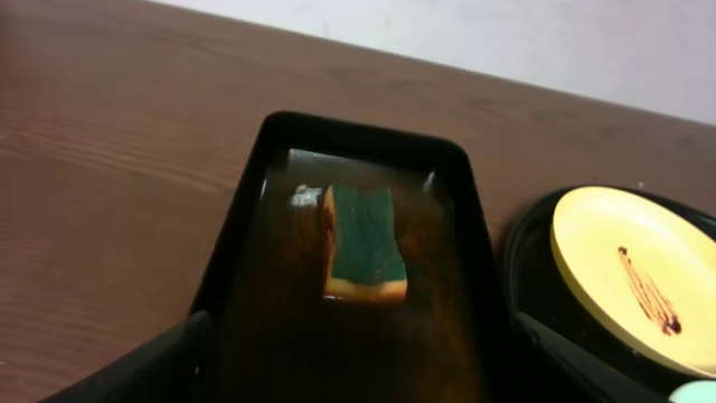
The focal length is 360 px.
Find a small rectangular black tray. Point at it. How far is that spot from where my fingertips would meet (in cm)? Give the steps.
Where the fingertips would meet: at (356, 330), depth ≈ 9.5 cm
Small rectangular black tray: at (309, 341), depth ≈ 23.0 cm
Forward = object depth − fingertip depth = 23.0 − 9.5 = 13.5 cm
Right of the fingertips ≈ -3.2 cm
Down from the fingertips ≈ 5.5 cm
Total distance = √(forward² + right² + down²) = √(13.5² + (-3.2)² + 5.5²) = 14.9 cm
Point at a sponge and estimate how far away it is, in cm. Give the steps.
Location: (364, 273)
Opposite edges: (326, 242), (395, 242)
Size in the image = 395 − 326 = 69 px
Physical size ≈ 5.0 cm
Depth = focal length × physical size ÷ size in the image = 360 × 5.0 ÷ 69 = 26.1 cm
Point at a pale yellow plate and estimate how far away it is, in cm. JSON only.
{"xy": [608, 219], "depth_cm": 36.1}
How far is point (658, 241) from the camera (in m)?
0.35
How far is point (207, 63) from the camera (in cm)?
43.9
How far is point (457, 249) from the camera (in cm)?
30.5
